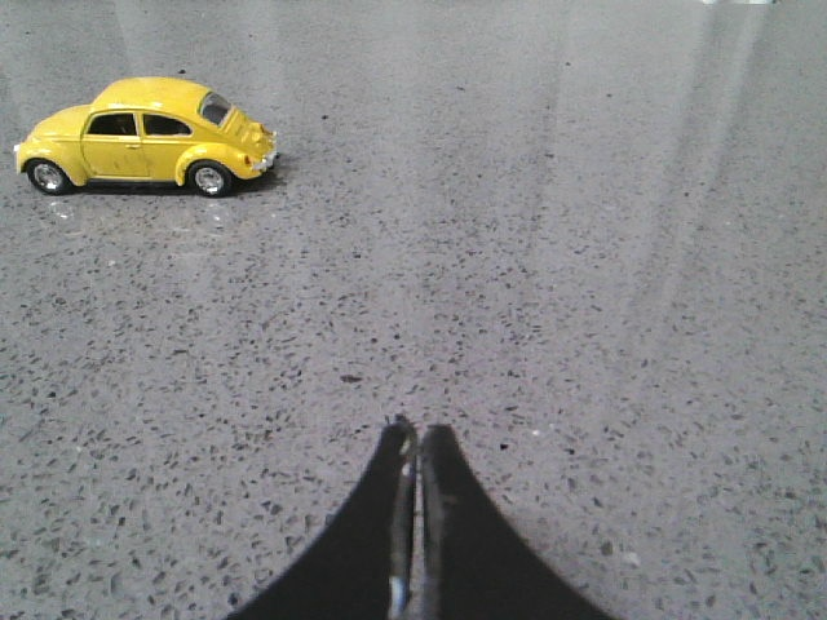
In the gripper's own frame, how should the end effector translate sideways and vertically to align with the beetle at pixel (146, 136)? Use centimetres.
left 11, up 4
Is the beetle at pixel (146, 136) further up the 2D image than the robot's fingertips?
yes
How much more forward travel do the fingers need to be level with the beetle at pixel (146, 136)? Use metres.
0.18
